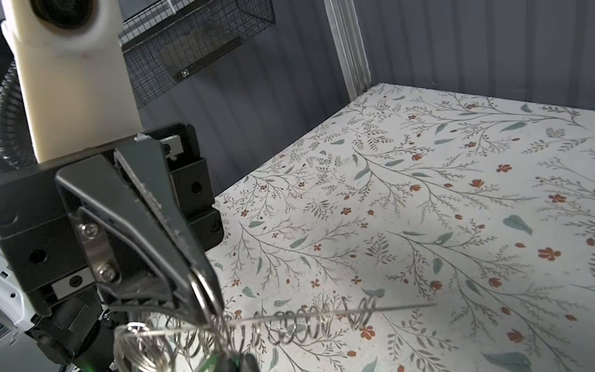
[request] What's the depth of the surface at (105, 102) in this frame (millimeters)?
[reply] 125 millimeters
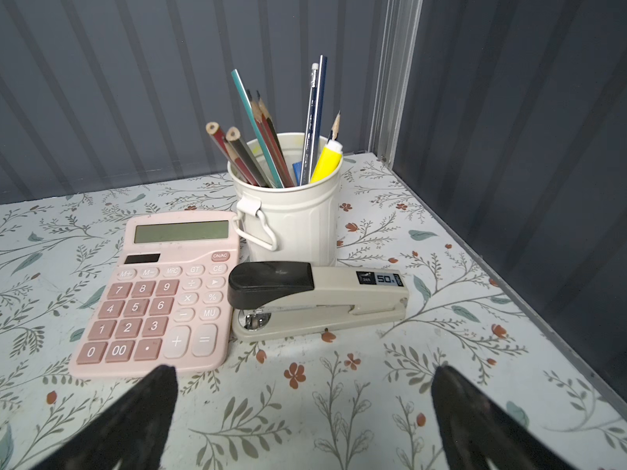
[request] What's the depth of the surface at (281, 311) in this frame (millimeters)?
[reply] 221 millimeters
